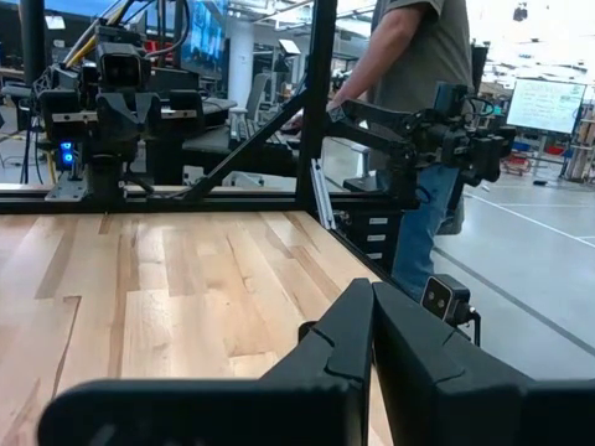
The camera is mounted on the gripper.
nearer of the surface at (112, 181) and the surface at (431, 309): surface at (431, 309)
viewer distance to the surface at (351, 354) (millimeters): 65
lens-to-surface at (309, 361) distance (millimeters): 63
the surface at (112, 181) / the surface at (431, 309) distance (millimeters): 523
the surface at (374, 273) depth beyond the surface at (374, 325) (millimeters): 464
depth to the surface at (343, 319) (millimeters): 79
